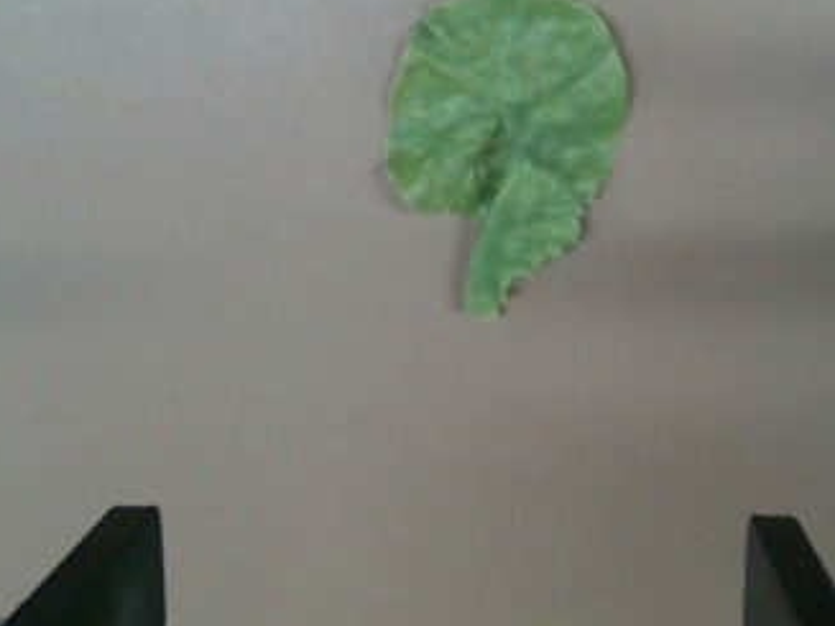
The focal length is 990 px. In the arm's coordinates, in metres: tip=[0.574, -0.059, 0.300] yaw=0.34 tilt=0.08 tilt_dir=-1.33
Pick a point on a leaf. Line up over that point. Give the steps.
Leaf: at (514, 88)
Spot straight below the gripper: (501, 220)
Error right in the picture ≈ 0.007 m
Error up in the picture ≈ 0.059 m
Picture right, in the arm's axes = (cos(yaw), sin(yaw)) = (cos(0.34), sin(0.34)) = (0.943, 0.333)
Picture up, in the arm's axes = (-sin(yaw), cos(yaw)) = (-0.333, 0.943)
Move = error right × picture right + error up × picture up = 0.007 × (0.943, 0.333) + 0.059 × (-0.333, 0.943) = (-0.013, 0.058) m
Target = tip + move = (0.574, -0.059) + (-0.013, 0.058) = (0.561, -0.001) m
Distance to move = √((-0.013)² + 0.058²) = 0.059 m
Lined up before the move (within 0.02 m)? 0.059 ≥ 0.02, so no
